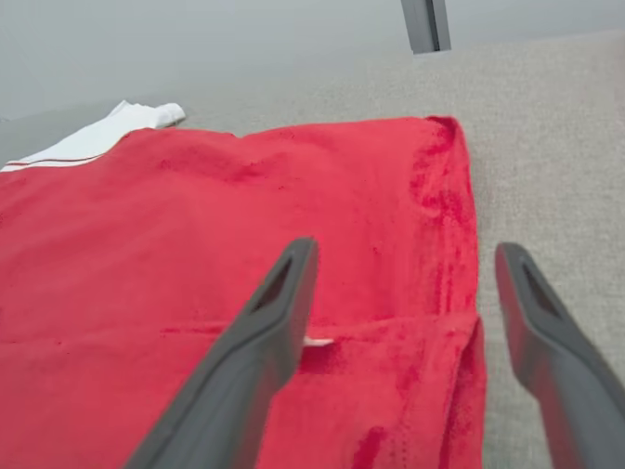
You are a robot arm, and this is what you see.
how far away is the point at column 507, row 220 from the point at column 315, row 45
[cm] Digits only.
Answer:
64.2
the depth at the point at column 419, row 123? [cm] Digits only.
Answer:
26.5
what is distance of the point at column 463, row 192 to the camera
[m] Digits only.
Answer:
0.213
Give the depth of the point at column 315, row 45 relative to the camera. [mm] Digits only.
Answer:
766
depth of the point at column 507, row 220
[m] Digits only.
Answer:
0.210
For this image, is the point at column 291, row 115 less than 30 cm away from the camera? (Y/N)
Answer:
N
